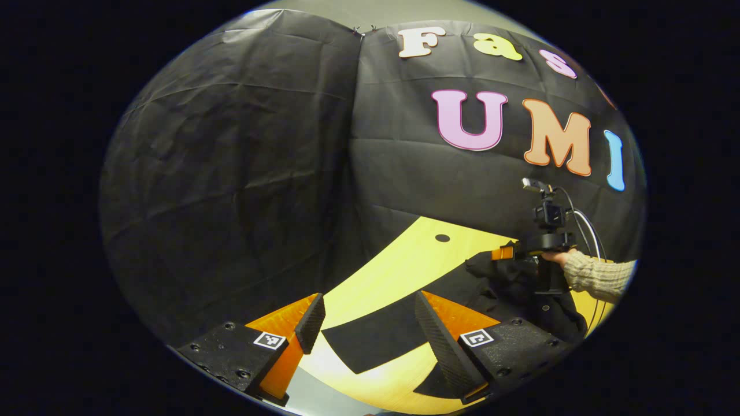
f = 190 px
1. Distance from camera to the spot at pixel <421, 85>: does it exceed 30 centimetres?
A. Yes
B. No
A
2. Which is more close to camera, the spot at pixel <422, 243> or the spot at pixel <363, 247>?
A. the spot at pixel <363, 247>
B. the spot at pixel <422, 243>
B
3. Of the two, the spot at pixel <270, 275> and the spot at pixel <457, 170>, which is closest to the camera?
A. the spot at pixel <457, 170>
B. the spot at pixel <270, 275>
B
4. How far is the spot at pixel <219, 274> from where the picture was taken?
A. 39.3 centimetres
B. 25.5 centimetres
A
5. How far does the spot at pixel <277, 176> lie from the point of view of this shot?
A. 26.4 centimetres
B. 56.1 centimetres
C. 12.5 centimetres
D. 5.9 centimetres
B
